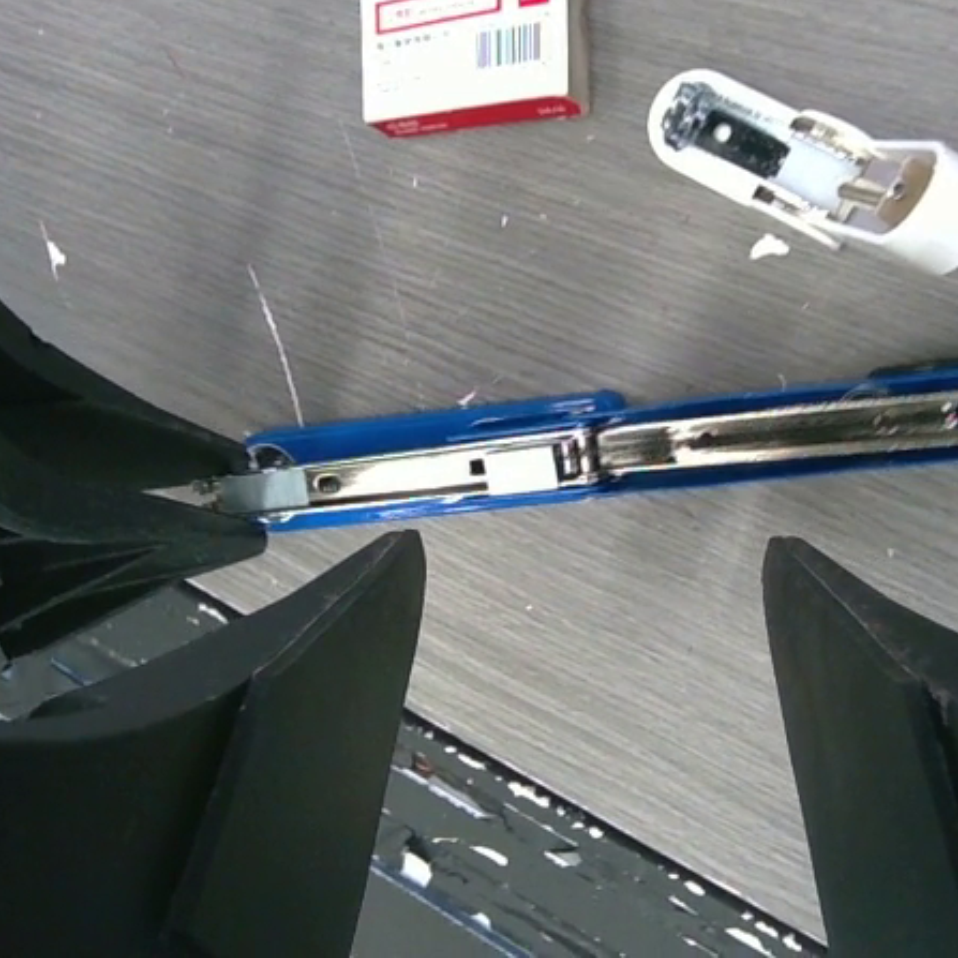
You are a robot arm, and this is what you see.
The left-right offset of the red-and-white cardboard box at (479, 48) with respect to the end effector is 3 cm left.
Projected onto the approach axis, the distance from the fingertips to the red-and-white cardboard box comes to 16 cm.
